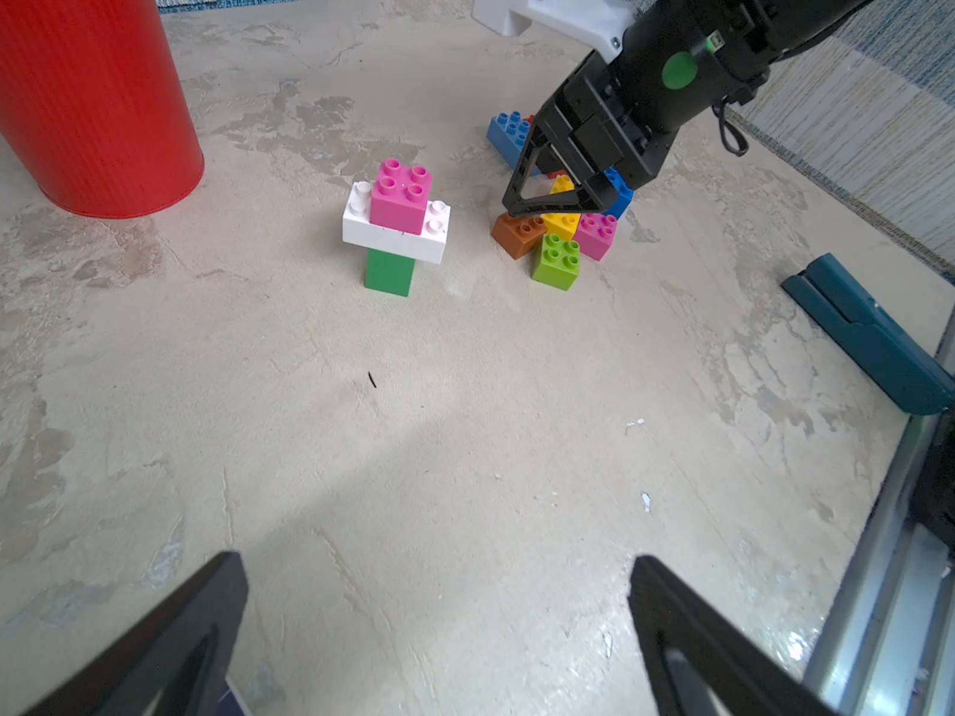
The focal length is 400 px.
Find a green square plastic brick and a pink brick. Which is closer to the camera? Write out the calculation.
Green square plastic brick: pixel (557, 255), depth ≈ 31.0 cm
Pink brick: pixel (402, 187), depth ≈ 23.8 cm
Compare the depths: 23.8 < 31.0
Answer: pink brick
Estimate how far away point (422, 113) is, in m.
0.400
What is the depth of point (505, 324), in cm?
29.5
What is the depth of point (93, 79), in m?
0.220
